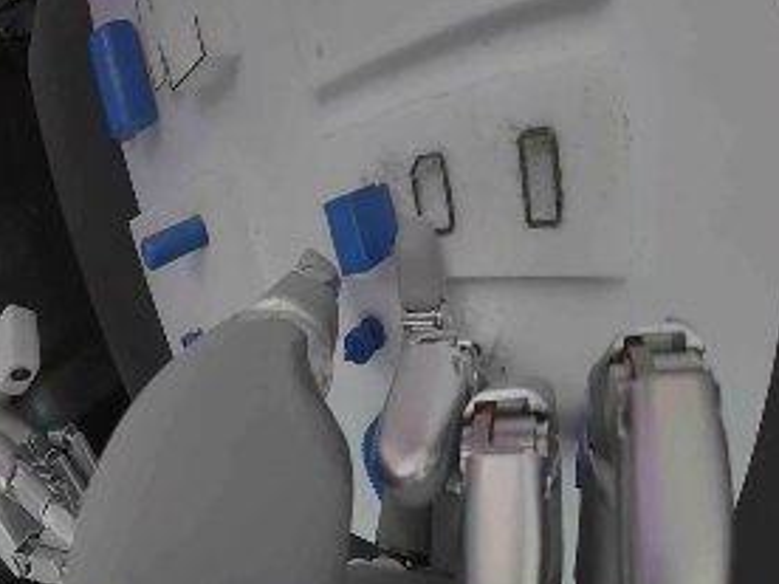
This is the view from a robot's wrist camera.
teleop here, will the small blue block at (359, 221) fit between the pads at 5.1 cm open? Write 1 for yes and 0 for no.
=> 1
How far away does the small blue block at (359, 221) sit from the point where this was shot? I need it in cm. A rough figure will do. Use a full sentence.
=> Looking through the camera, the small blue block at (359, 221) is about 12 cm away.
